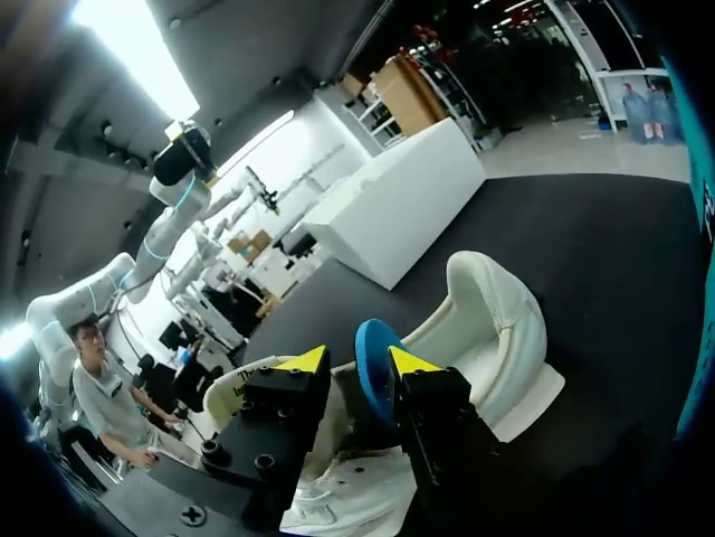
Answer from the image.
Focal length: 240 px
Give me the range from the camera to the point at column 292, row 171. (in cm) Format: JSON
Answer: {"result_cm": 450.1}
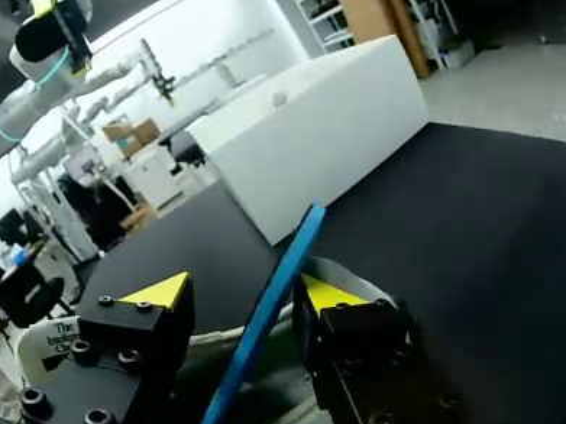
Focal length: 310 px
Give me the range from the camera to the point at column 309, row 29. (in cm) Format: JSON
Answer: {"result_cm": 453.4}
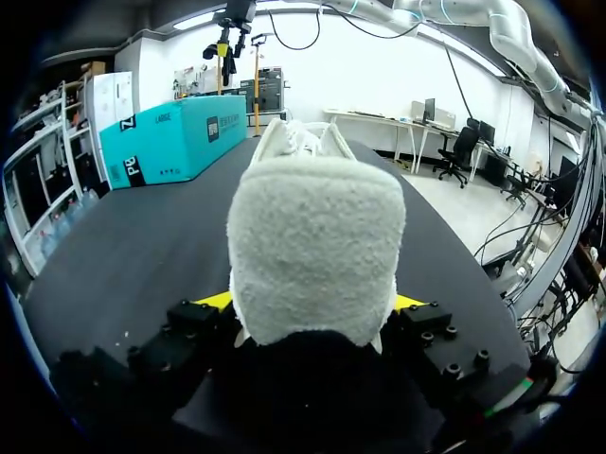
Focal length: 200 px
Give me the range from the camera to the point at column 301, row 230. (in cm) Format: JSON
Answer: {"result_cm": 5.3}
